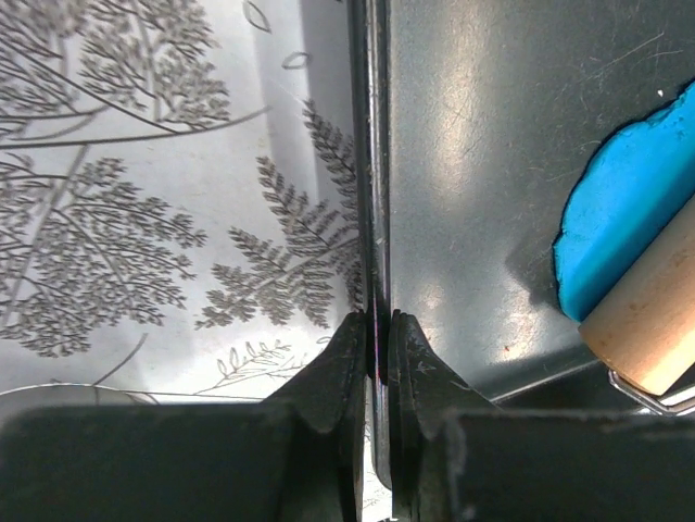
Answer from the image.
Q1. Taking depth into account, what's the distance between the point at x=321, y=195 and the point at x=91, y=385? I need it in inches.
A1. About 3.4 inches.

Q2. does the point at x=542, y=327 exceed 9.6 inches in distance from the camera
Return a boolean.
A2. False

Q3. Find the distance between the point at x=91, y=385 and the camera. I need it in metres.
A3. About 0.140 metres.

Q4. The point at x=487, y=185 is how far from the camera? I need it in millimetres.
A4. About 146 millimetres.

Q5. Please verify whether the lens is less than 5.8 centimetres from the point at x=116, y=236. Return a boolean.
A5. False

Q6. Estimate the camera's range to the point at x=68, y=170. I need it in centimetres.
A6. About 10.8 centimetres.

